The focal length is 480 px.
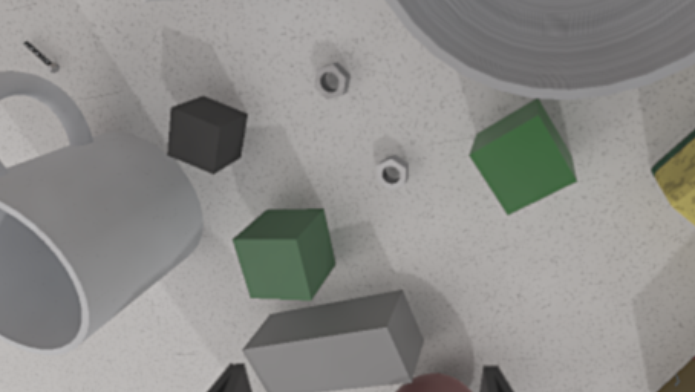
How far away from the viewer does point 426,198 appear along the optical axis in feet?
0.711

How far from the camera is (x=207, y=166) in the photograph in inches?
8.72

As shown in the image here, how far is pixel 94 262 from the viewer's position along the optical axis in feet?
0.667

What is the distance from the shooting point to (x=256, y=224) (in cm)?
23.4

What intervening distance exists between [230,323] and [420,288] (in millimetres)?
122

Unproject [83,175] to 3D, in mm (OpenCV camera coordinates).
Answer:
(-110, -8, 219)

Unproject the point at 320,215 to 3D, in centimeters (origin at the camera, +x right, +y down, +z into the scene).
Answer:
(-1.2, 0.9, 23.4)

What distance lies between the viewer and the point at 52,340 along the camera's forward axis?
0.754ft

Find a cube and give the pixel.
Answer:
(205,133)

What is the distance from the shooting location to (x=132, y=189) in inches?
9.03

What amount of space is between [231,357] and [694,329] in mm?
253

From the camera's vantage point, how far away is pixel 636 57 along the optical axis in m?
0.140

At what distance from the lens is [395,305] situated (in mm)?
229

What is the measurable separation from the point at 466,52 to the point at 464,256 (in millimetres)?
102

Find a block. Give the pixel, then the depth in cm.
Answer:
[522, 158], 16.7 cm

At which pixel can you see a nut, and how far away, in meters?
[386, 178], 0.216 meters
